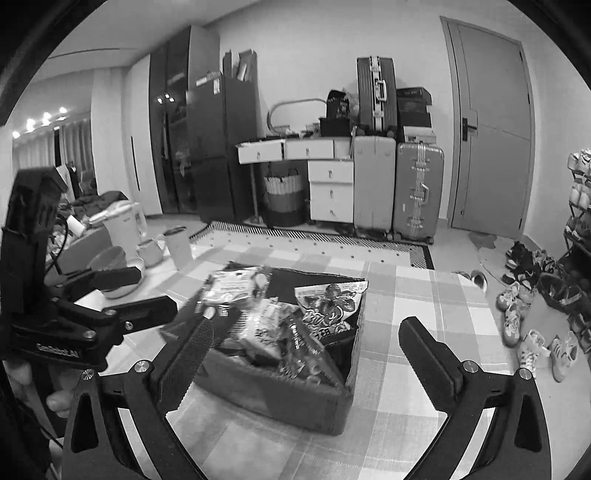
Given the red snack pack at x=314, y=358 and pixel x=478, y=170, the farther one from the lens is pixel x=478, y=170.
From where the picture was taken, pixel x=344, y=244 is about 1.91 metres away.
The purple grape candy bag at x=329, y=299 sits 0.28 metres from the camera.
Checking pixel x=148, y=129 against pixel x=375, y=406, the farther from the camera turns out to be pixel x=148, y=129.
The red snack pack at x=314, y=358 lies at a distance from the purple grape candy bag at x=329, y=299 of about 0.09 metres.
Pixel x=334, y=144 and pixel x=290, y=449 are 2.01 metres apart.
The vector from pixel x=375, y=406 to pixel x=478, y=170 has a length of 2.96 metres.
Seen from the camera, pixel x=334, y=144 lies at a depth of 1.79 metres.
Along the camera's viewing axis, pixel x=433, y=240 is 1.82 metres out.
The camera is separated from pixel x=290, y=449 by 0.20 metres.
